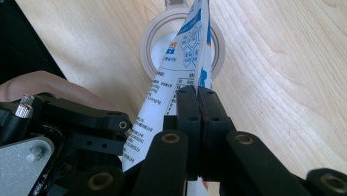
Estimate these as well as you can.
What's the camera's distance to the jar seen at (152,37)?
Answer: Around 7.9 in
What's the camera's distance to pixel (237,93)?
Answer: Around 11.6 in
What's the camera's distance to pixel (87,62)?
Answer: Around 11.5 in
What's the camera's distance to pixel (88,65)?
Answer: Around 11.5 in
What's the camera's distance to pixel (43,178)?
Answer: Around 4.9 in
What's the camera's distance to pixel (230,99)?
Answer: Around 11.6 in
